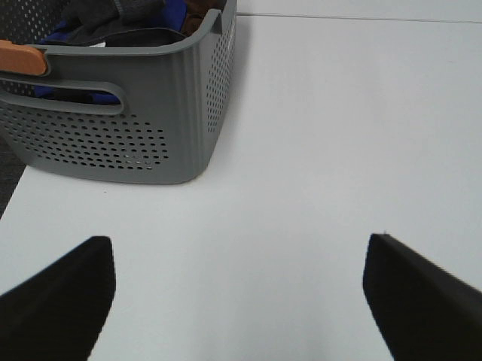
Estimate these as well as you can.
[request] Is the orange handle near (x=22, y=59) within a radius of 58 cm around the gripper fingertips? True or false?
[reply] true
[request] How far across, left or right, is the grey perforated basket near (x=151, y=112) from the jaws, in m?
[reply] Approximately 0.078 m to the left.
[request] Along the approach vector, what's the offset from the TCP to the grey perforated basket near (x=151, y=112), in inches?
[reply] About 9.3 in.
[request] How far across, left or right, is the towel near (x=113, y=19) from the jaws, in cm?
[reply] From here, 15.5 cm to the left.
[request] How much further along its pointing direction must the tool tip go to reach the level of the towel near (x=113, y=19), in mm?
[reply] Around 413 mm forward.
